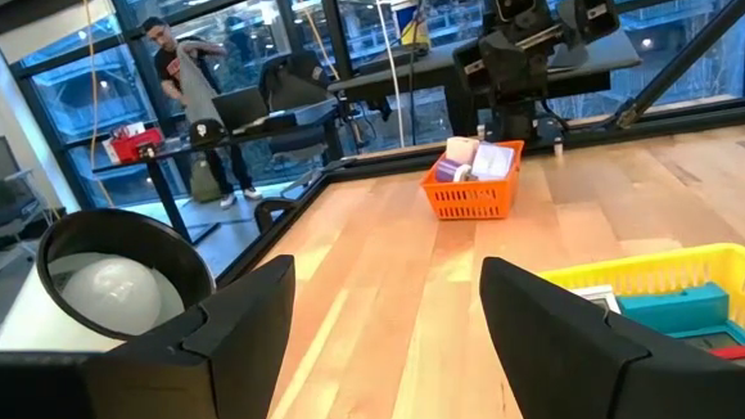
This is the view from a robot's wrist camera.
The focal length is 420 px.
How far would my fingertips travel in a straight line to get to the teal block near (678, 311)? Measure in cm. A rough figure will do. Something like 27 cm.
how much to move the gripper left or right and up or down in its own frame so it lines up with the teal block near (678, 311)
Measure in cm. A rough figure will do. Go 21 cm to the right and 11 cm down.
